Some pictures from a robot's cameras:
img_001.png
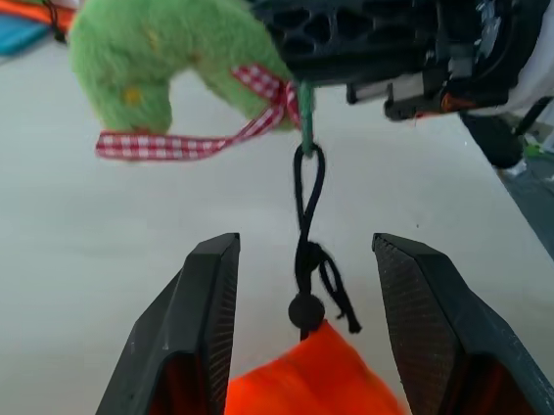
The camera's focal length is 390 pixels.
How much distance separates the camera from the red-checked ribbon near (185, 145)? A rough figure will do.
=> Looks like 11 cm.
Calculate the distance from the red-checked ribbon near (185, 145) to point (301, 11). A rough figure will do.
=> That's roughly 5 cm.
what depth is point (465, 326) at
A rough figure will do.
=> Somewhere near 6 cm.
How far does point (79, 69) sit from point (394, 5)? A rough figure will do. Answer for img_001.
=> About 10 cm, straight-line.
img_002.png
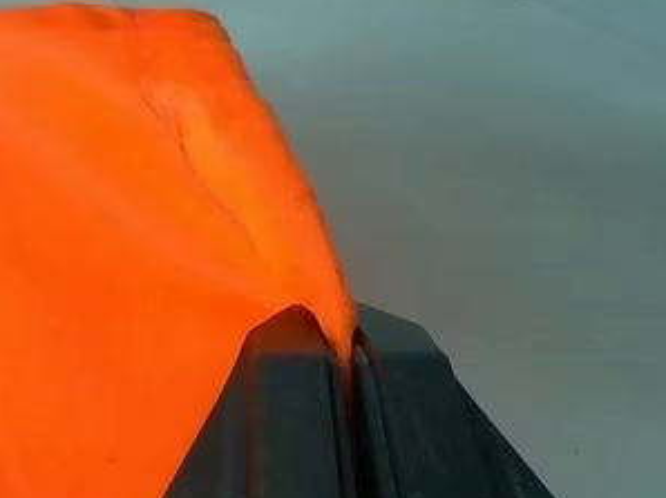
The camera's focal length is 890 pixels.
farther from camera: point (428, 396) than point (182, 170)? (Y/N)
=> N
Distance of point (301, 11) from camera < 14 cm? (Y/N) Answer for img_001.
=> Y
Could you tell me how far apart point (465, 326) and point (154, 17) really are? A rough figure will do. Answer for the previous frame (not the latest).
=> Just about 10 cm.
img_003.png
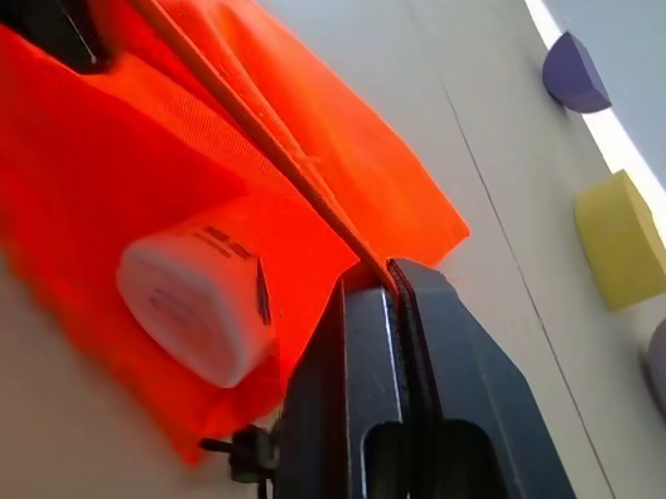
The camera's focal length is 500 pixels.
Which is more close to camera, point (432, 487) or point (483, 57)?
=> Point (432, 487) is in front.
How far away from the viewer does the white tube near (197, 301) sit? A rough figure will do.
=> That's 12 cm.
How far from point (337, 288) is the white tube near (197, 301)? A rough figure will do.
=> Roughly 5 cm in a straight line.
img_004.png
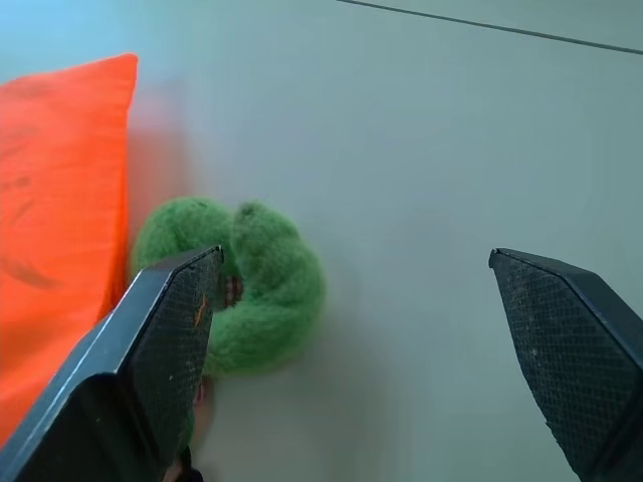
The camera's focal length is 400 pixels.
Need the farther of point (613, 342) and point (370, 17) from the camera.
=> Point (370, 17), I'd say.
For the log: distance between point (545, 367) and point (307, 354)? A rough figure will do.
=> Estimated: 7 cm.
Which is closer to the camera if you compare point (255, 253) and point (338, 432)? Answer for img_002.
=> Should be point (338, 432).
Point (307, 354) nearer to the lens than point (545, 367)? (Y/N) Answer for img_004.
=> N
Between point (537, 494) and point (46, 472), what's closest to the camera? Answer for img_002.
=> I'd say point (537, 494).
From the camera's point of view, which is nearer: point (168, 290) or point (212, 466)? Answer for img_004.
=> Looks like point (168, 290).
